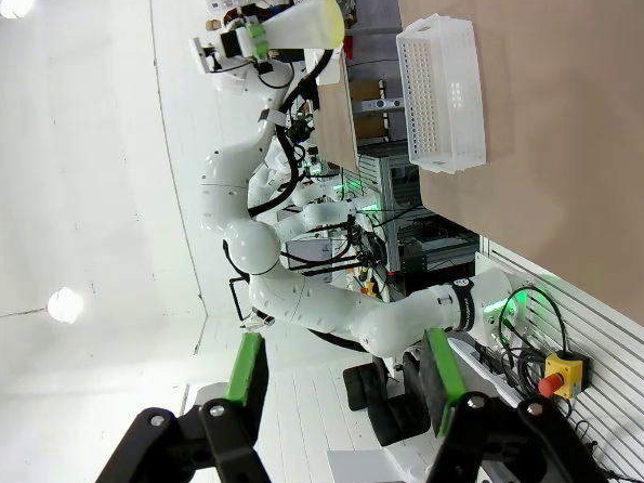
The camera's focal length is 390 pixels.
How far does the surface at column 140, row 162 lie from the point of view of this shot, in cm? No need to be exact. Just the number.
427
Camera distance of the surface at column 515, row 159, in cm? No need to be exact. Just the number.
58
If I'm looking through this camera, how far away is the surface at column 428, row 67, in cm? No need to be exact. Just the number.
78
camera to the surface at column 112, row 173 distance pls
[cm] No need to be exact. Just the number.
422
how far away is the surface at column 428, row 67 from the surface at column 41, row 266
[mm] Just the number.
5239
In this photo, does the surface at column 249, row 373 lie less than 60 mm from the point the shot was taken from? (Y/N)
N
